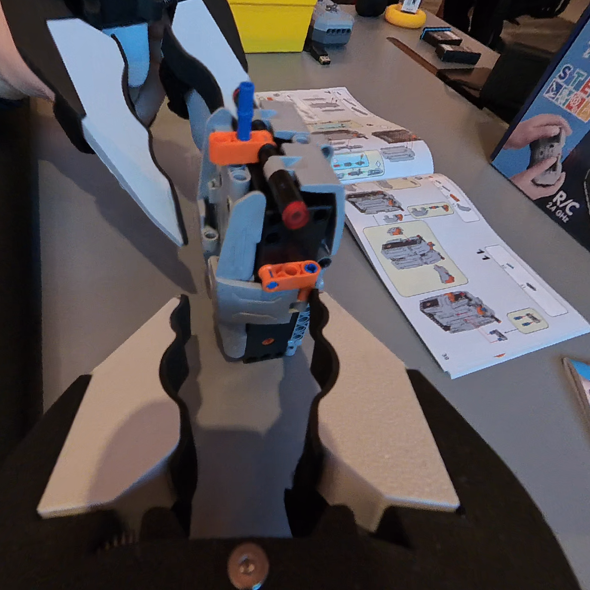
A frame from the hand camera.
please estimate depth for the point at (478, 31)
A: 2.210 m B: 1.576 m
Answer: A
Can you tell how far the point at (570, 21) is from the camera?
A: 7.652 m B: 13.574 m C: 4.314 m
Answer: C
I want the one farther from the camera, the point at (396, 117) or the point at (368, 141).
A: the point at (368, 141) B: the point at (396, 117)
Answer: B
